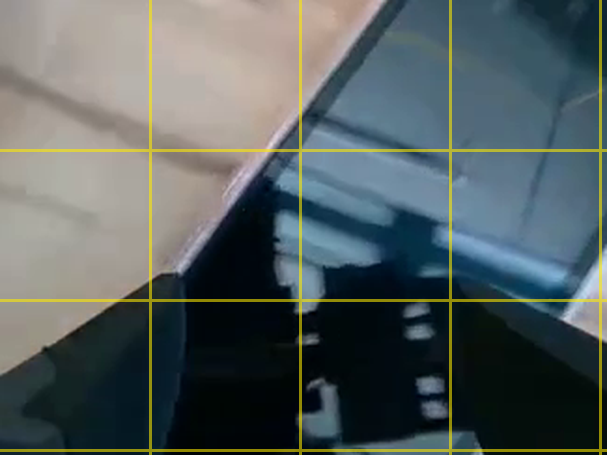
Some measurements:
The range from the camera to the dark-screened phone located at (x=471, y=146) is 14.1 cm.
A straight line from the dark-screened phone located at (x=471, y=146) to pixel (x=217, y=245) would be 6.2 cm long.
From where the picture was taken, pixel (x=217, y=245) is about 13.1 cm away.
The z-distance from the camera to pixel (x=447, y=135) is 14.0 cm.
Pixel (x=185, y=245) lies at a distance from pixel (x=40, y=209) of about 3.3 cm.
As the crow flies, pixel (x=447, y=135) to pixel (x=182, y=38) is 6.4 cm.
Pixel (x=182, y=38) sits 13.5 cm from the camera.
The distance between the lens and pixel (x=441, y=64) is 14.0 cm.
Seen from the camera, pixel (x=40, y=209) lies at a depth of 12.9 cm.
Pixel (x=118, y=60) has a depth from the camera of 13.2 cm.
